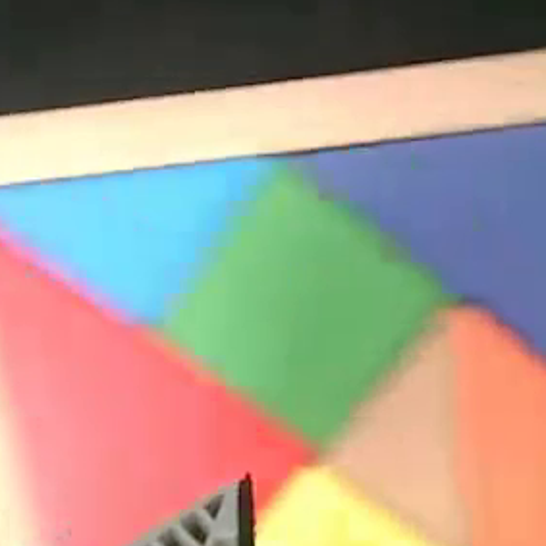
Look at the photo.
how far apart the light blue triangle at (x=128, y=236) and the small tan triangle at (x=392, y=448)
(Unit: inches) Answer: Around 2.3 inches.
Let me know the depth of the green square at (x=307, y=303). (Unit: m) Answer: Around 0.148 meters.
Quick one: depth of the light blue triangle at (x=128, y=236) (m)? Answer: Around 0.143 meters.
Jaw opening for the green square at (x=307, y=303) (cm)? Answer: Around 3.5 centimeters.
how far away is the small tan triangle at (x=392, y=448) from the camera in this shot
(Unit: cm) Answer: Around 15.6 centimeters.
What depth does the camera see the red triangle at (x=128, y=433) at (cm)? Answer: Around 15.1 centimeters.
